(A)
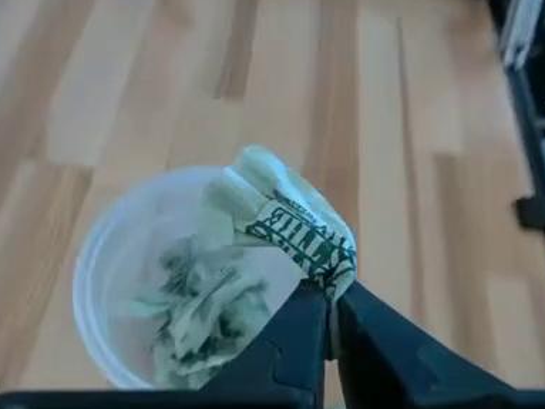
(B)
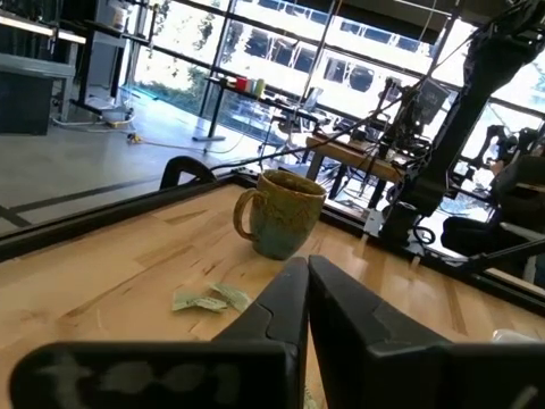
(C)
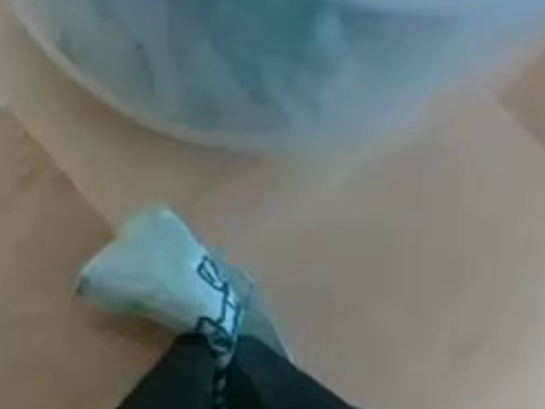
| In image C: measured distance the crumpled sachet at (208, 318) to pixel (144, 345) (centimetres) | 1.1 |
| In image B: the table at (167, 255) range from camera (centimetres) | 45.7 |
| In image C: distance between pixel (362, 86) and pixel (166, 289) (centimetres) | 4.9 |
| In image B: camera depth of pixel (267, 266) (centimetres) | 51.7 |
